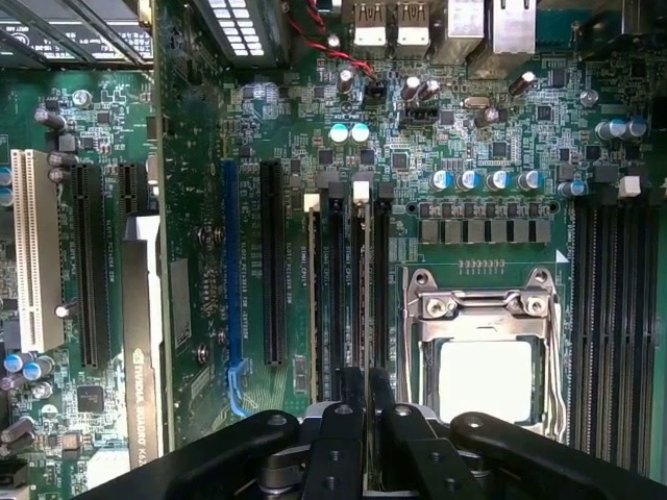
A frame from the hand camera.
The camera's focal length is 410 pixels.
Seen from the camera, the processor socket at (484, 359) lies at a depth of 0.186 m.
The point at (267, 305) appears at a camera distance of 0.187 m.
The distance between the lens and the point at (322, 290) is 0.185 m.
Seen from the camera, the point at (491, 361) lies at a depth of 0.186 m.
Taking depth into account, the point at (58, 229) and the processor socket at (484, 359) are 0.200 m apart.
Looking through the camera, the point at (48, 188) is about 0.175 m away.
